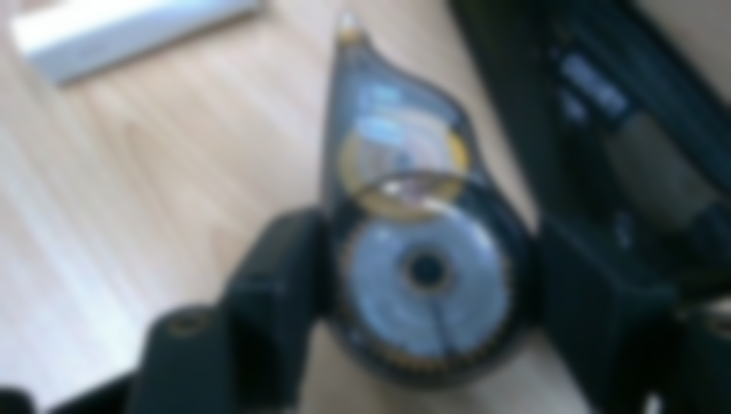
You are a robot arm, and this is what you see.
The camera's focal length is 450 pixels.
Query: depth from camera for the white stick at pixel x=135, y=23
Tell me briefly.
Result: Roughly 18.0 centimetres.
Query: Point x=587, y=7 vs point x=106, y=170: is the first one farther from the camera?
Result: nope
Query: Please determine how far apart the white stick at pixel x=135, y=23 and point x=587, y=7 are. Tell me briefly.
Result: Best guess: 16.2 centimetres.
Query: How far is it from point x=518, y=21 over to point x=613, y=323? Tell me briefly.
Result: Around 9.0 centimetres, point to point.
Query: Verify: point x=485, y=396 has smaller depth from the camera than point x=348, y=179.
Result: nope
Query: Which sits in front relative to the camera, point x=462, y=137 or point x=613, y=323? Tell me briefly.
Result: Point x=613, y=323, I think.
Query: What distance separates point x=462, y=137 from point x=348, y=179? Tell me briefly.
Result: I get 2.9 centimetres.
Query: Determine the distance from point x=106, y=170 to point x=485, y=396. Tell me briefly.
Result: roughly 15.2 centimetres
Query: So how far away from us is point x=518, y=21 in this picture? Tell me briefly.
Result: I'd estimate 12.4 centimetres.
